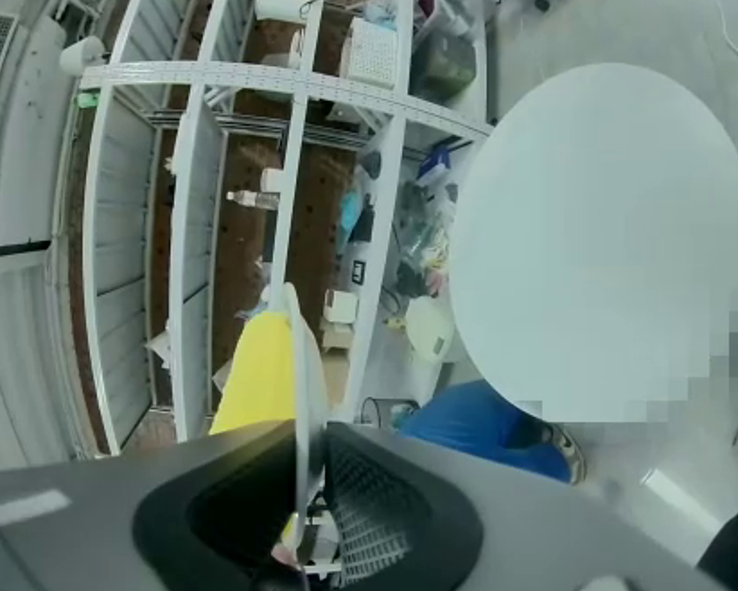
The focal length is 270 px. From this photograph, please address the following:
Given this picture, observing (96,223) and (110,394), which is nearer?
(96,223)

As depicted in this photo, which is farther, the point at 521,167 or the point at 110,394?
the point at 110,394

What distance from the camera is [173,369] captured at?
0.957 meters

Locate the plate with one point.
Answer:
(306, 358)

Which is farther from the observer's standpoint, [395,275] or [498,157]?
[395,275]

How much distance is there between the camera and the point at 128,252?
3.556ft

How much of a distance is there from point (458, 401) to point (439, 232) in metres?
0.834

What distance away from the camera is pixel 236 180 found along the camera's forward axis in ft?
4.599

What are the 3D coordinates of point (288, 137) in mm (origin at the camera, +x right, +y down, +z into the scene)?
(-290, -608, 912)

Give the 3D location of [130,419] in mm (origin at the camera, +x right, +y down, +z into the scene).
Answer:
(-1385, 768, 1151)

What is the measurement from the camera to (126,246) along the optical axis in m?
1.062

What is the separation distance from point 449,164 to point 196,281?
4.766 ft

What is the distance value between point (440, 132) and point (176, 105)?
62.06 inches

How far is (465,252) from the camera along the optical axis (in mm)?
521

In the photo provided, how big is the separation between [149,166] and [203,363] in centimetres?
127.6

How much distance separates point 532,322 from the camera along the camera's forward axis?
0.378m

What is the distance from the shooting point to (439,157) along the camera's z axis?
133.4 centimetres

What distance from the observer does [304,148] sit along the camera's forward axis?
148.0cm

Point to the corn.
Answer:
[257, 372]
